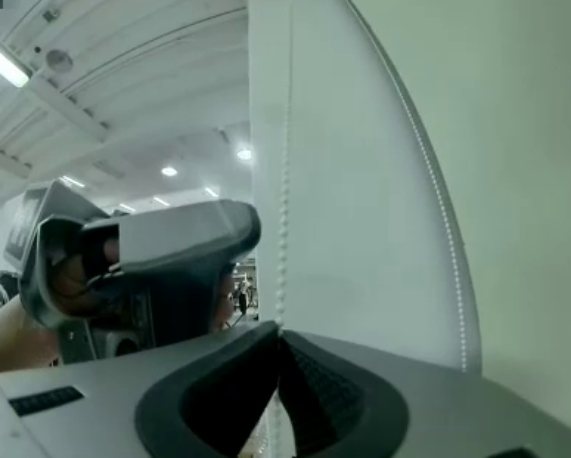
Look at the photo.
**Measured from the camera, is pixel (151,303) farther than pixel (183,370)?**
yes

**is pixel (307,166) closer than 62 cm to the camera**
yes

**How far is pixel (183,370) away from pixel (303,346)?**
about 4.9 cm

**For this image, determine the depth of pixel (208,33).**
about 113.8 cm

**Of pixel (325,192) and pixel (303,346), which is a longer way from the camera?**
pixel (325,192)

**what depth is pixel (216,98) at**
about 169.6 cm

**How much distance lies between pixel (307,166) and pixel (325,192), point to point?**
about 4.0 cm

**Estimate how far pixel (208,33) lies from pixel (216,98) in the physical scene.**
about 59.4 cm

